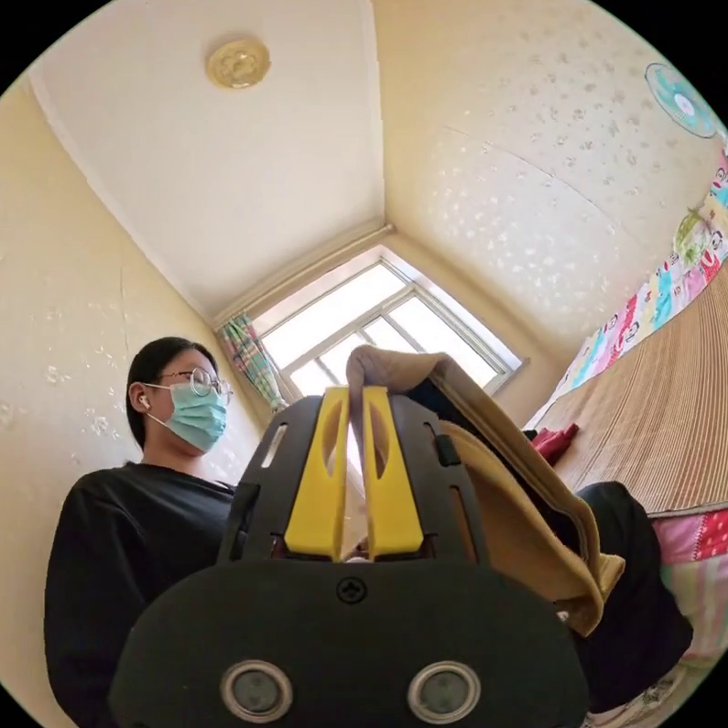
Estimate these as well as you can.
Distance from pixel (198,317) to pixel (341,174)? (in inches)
They're about 88.4 in apart.

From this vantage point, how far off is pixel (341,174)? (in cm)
Depth: 246.1 cm.

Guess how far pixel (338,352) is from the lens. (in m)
2.992 m from the camera.

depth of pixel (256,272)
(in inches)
It's roughly 110.1 in from the lens.

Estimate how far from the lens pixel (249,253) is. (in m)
I'd say 2.555 m.

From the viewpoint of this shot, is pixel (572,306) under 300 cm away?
Yes

